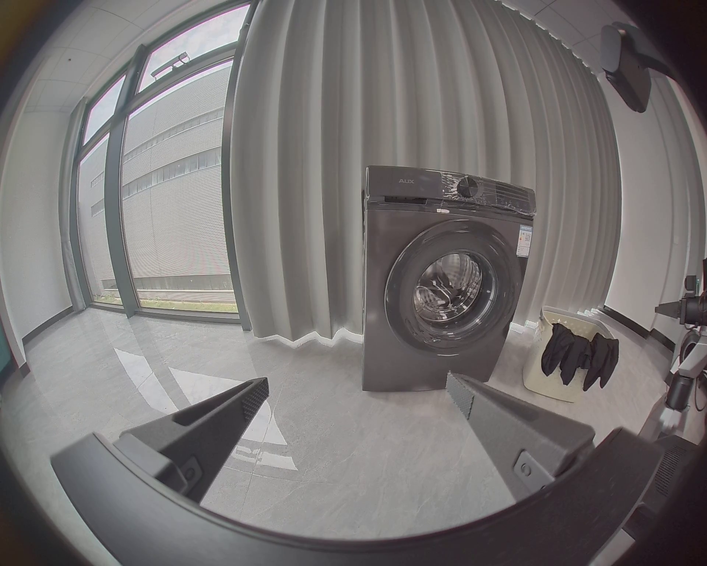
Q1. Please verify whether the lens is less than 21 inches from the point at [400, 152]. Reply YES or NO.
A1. NO

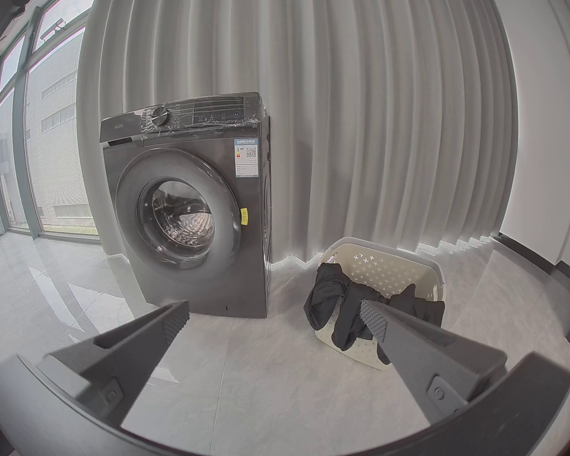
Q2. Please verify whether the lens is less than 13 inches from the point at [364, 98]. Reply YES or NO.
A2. NO

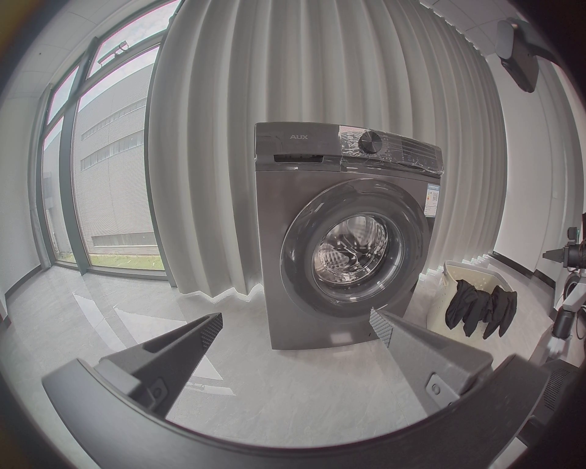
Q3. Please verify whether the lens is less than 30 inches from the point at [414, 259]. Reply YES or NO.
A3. YES

